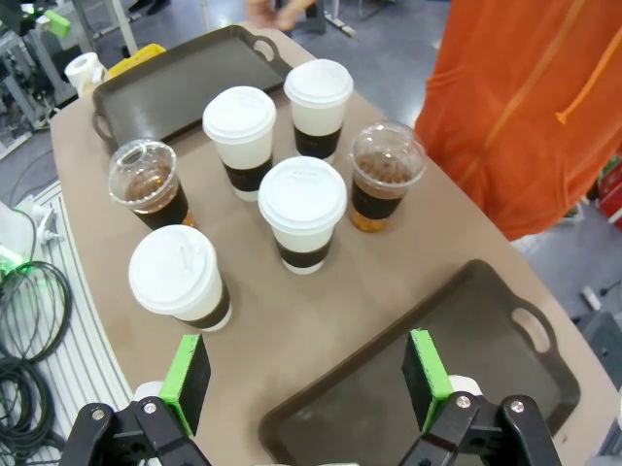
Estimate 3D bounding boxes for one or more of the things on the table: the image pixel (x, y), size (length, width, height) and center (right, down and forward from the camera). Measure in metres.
white paper cup: [174, 272]; [0.087, 0.082, 0.169]; [-0.134, 0.068, 0.385] m
white paper cup: [302, 199]; [0.086, 0.080, 0.169]; [-0.011, -0.002, 0.423] m
clear plastic cup: [387, 158]; [0.083, 0.069, 0.176]; [0.087, -0.057, 0.448] m

